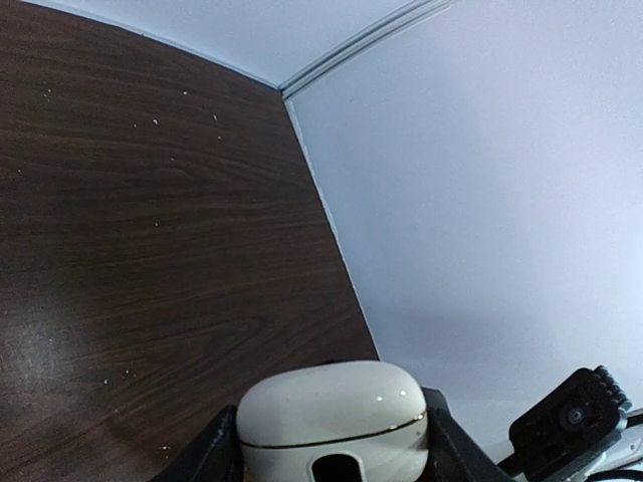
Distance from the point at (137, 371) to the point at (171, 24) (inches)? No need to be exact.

19 in.

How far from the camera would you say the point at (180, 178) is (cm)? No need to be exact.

36 cm.

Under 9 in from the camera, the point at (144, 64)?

Nope.

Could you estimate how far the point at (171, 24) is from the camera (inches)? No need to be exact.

15 in.

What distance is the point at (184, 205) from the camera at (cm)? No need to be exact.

35 cm.

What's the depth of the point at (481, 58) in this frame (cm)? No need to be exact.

51 cm.

